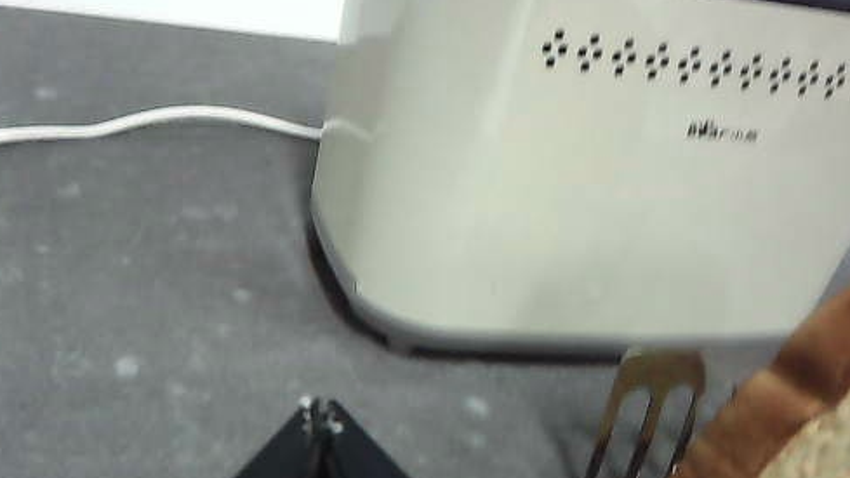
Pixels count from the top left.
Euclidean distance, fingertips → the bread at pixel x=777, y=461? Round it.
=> Around 4 inches.
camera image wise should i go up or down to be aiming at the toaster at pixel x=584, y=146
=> Up.
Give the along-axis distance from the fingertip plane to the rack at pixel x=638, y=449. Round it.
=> Around 6 inches.
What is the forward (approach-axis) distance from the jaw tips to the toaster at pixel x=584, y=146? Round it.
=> Around 7 inches.
